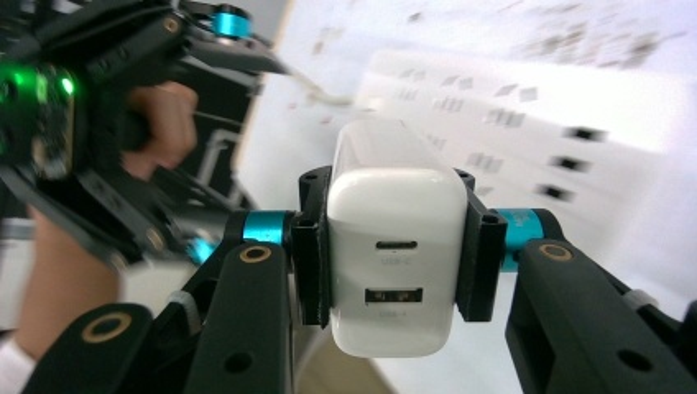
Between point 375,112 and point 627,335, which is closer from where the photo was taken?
point 627,335

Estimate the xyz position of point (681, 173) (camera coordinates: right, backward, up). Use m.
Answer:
(0.134, -0.142, 0.010)

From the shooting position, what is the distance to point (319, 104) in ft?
1.331

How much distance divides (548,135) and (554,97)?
0.060ft

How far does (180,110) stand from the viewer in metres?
0.207

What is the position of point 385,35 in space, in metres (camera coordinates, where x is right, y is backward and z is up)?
(0.036, -0.330, 0.151)

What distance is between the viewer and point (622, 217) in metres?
0.135

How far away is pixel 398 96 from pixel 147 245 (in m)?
0.183

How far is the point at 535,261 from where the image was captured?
2.81 inches

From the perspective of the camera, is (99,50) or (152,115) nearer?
(99,50)

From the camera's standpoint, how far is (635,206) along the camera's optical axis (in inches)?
5.22

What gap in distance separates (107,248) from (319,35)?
361 millimetres

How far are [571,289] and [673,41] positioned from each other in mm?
165

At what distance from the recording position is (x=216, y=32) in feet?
0.523

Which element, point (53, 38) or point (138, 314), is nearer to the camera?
point (138, 314)

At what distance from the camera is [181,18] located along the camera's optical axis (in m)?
0.160

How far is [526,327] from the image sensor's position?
0.074 m

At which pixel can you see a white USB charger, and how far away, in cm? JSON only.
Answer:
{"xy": [395, 271], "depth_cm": 9.0}
